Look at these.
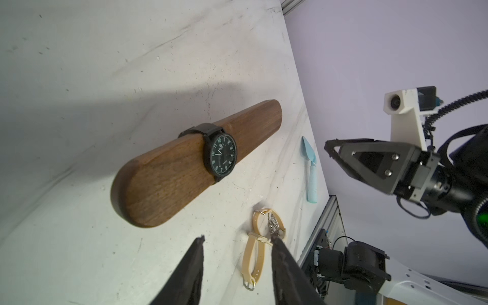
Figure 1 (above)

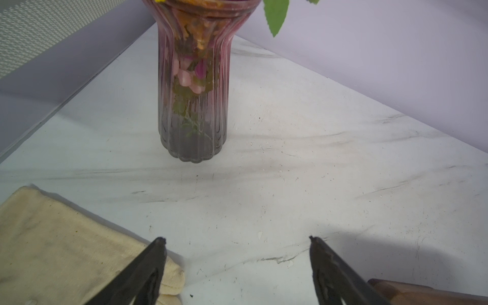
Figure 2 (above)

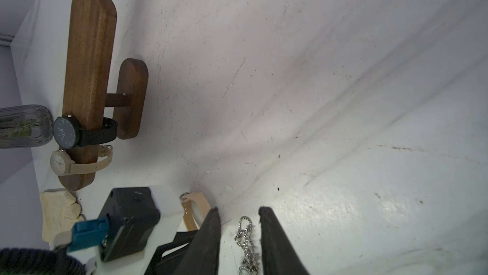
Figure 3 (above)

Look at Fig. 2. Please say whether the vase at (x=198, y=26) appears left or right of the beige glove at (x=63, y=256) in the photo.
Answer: Right.
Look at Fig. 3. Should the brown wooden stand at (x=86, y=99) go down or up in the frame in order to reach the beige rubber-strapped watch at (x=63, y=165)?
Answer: Down.
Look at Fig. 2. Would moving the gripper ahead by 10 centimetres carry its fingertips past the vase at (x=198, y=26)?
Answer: Yep.
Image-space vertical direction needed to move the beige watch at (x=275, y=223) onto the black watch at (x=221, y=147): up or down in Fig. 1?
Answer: Up.
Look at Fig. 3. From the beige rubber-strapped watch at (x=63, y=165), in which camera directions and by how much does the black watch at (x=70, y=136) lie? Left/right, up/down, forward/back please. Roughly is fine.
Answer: 1 centimetre right, 4 centimetres up and 1 centimetre back.
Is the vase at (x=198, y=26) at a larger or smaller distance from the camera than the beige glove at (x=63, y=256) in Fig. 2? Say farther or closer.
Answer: Closer.
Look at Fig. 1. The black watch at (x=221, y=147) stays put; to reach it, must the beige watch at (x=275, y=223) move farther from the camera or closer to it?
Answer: Closer.
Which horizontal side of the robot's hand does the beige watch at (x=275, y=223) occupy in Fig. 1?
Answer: Right.
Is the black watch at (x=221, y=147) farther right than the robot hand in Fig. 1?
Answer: Nope.
